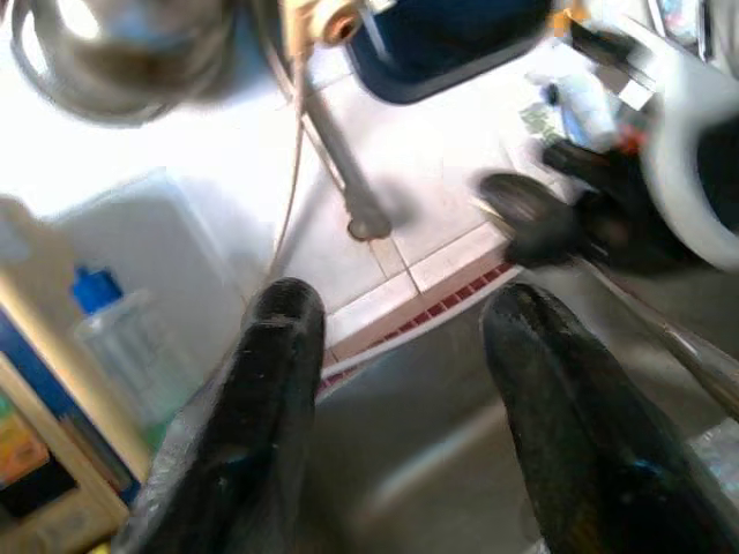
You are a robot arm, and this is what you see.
- camera proximity the spot at pixel (458, 291) vs the spot at pixel (79, 524): The spot at pixel (79, 524)
- camera proximity the spot at pixel (450, 109) vs the spot at pixel (110, 523): The spot at pixel (110, 523)
- the spot at pixel (386, 322) distance from viewpoint: 54.2 centimetres
- camera-to-spot at pixel (457, 367) distance: 50.8 centimetres
- the spot at pixel (386, 322) → the spot at pixel (110, 523) length: 31.8 centimetres
- the spot at pixel (457, 367) to the spot at pixel (450, 109) straight line: 31.3 centimetres
- the spot at pixel (79, 524) ↔ the spot at pixel (120, 208) distance: 29.7 centimetres
- the spot at pixel (120, 208) distance to camera: 48.3 centimetres
